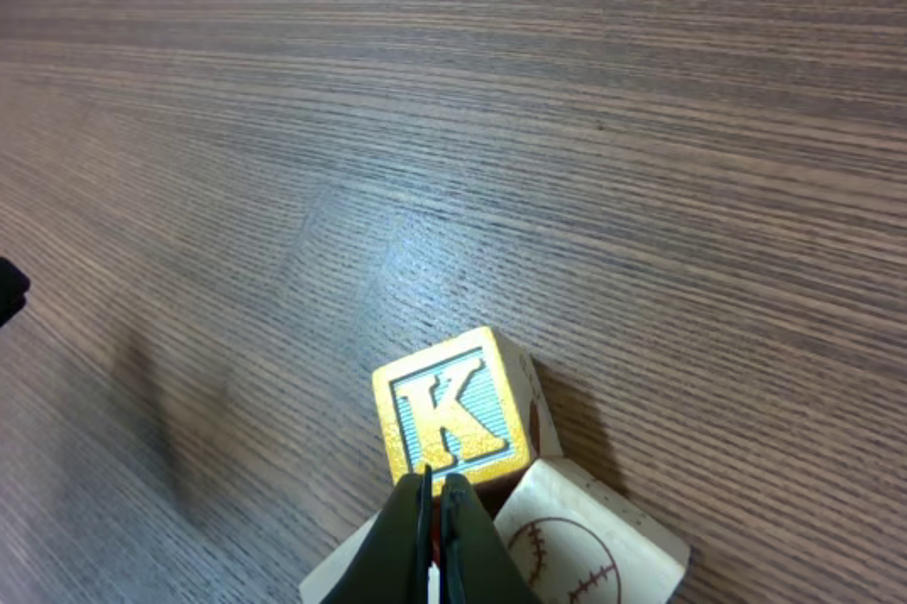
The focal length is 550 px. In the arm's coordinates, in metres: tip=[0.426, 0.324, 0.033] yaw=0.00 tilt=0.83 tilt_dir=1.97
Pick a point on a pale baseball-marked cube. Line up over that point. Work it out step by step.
Pale baseball-marked cube: pixel (584, 540)
Where the gripper would land: (504, 494)
Offset right in the picture ≈ 0.023 m
Offset up in the picture ≈ -0.007 m
Picture right, in the arm's axes = (cos(yaw), sin(yaw)) = (cos(0.00), sin(0.00)) = (1.000, 0.000)
Picture up, in the arm's axes = (-sin(yaw), cos(yaw)) = (0.000, 1.000)
Move = offset right × picture right + offset up × picture up = 0.023 × (1.000, 0.000) + (-0.007) × (0.000, 1.000) = (0.023, -0.007) m
Goal = tip + move = (0.426, 0.324) + (0.023, -0.007) = (0.449, 0.317) m
Length of the move = √(0.023² + (-0.007)²) = 0.024 m
Lined up already (within 0.02 m)? 0.024 ≥ 0.02, so no
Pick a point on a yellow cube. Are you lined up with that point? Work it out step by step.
Yellow cube: pixel (449, 420)
Where the gripper would land: (504, 494)
Offset right in the picture ≈ -0.002 m
Offset up in the picture ≈ 0.014 m
Picture right, in the arm's axes = (cos(yaw), sin(yaw)) = (cos(0.00), sin(0.00)) = (1.000, 0.000)
Picture up, in the arm's axes = (-sin(yaw), cos(yaw)) = (0.000, 1.000)
Move = offset right × picture right + offset up × picture up = -0.002 × (1.000, 0.000) + 0.014 × (0.000, 1.000) = (-0.002, 0.014) m
Goal = tip + move = (0.426, 0.324) + (-0.002, 0.014) = (0.424, 0.338) m
Length of the move = √((-0.002)² + 0.014²) = 0.014 m
Lined up (within 0.02 m)? 0.014 < 0.02, so yes
